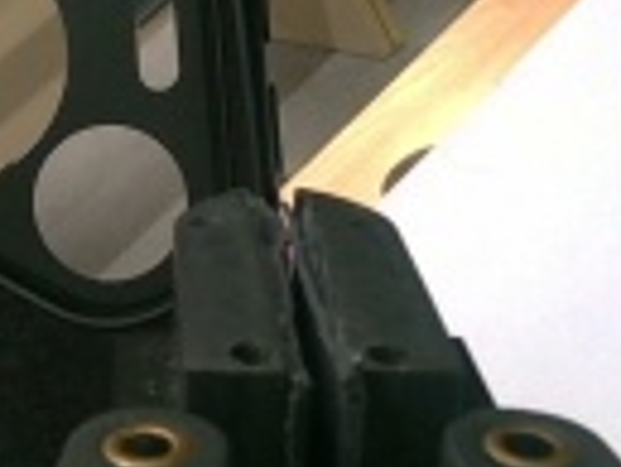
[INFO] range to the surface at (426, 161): 539 mm
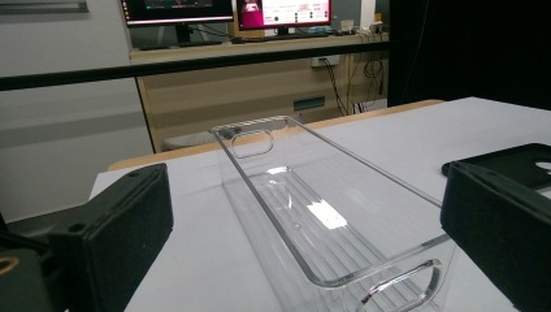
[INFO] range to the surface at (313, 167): 315 mm
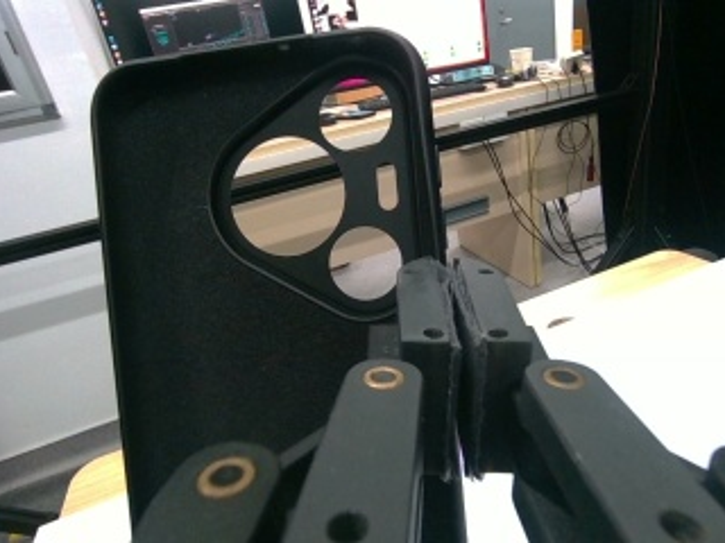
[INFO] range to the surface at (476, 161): 1606 mm
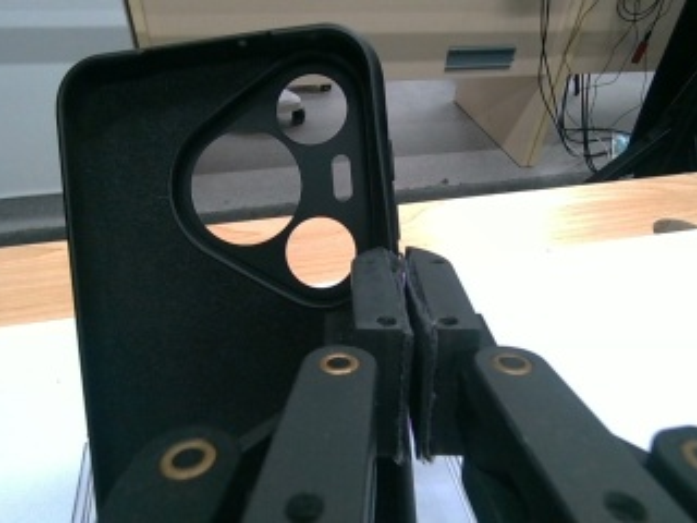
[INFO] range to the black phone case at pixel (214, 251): 160 mm
